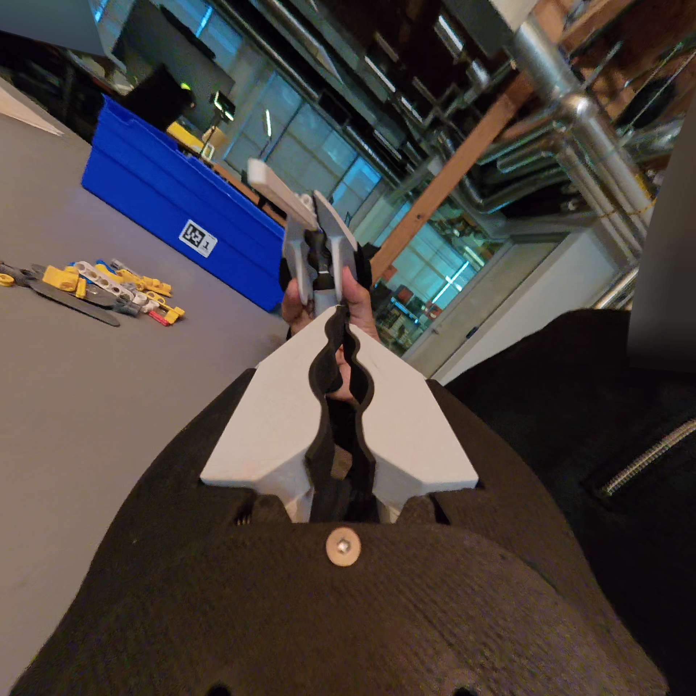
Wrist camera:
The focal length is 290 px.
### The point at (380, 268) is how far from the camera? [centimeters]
It's 285.9 cm away.

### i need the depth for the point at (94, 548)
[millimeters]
Roughly 105 mm from the viewpoint.

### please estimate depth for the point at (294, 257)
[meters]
0.244 m.

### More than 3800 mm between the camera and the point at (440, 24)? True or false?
false

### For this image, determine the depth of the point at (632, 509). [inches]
Close to 7.2 in.

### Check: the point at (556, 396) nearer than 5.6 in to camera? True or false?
false

